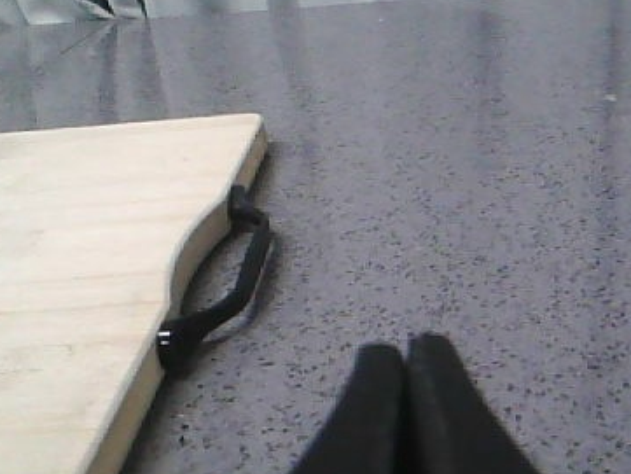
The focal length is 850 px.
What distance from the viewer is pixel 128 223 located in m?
0.35

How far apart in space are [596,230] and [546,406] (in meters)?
0.11

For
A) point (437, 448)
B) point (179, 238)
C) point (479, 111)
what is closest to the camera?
point (437, 448)

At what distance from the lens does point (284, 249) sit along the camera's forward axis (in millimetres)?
349

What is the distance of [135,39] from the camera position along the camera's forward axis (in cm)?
70.1

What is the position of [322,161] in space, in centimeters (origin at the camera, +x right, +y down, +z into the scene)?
(0.3, -3.7, 42.4)

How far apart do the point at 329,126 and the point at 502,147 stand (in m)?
0.10

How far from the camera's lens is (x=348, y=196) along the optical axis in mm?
385

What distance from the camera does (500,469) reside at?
82mm

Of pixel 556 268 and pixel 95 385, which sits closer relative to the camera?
pixel 95 385

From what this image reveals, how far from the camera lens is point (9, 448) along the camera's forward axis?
23.7cm

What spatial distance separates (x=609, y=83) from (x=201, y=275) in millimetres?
265

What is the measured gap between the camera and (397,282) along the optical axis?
314mm

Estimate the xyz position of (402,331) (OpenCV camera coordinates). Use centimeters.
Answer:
(2.9, 3.1, 28.6)

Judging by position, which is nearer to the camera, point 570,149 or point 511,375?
point 511,375

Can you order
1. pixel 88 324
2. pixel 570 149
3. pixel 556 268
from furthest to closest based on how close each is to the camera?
pixel 570 149 → pixel 556 268 → pixel 88 324

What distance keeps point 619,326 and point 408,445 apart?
0.20m

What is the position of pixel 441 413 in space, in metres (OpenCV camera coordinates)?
(0.014, 0.019, 0.093)

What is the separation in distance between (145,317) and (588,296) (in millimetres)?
146

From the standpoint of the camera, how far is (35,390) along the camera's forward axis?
0.26 metres

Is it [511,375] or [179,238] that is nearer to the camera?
[511,375]

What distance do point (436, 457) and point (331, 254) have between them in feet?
0.84

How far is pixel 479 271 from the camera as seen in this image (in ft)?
1.02
